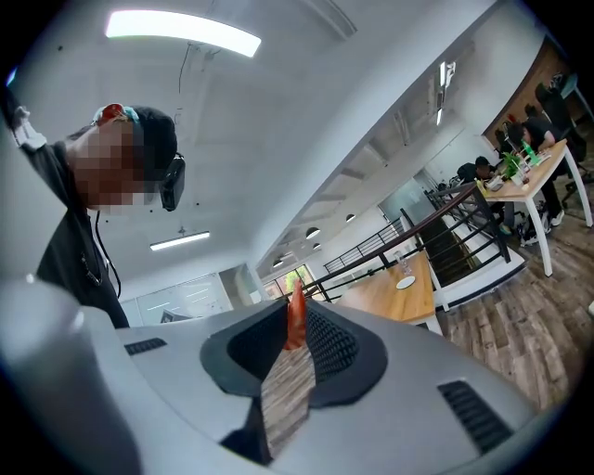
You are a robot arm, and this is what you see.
(1) I want to know how far the dark railing at column 391, row 246 is from the camera. Tell me briefly.
Solution: Around 1.44 m.
(2) Does the photo show a small white plate? Yes or no?
Solution: Yes
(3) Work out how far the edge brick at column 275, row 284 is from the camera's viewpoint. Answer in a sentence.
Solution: There isn't an edge brick in this view.
